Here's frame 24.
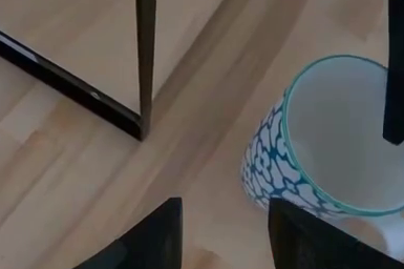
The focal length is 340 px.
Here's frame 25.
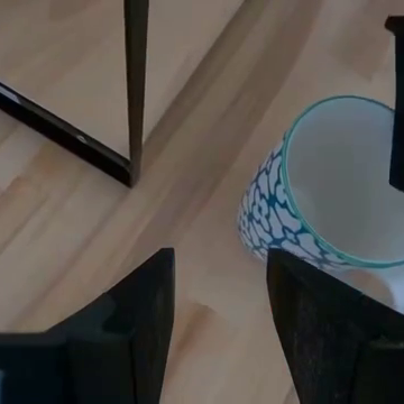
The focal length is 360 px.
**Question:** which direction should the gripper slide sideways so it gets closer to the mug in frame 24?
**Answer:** right

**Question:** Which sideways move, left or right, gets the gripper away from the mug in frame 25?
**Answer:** left

